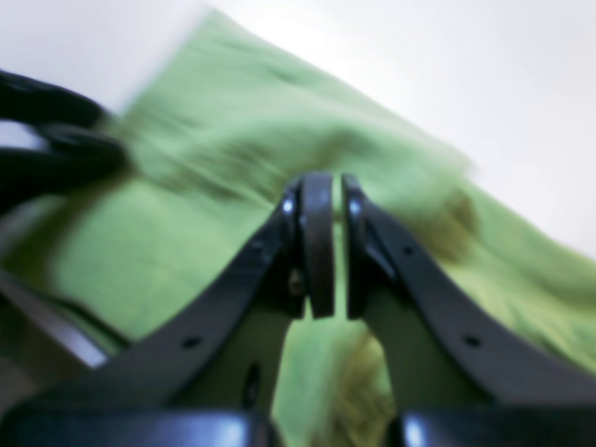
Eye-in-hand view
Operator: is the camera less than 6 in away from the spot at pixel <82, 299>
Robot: No.
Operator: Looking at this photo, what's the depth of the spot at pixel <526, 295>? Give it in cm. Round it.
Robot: 20 cm.
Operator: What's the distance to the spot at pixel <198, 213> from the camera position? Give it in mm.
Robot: 227 mm.
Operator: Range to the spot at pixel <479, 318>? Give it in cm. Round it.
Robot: 6 cm.
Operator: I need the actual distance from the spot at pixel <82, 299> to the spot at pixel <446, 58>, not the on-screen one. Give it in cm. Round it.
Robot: 29 cm.
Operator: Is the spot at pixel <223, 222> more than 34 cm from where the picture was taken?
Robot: No.
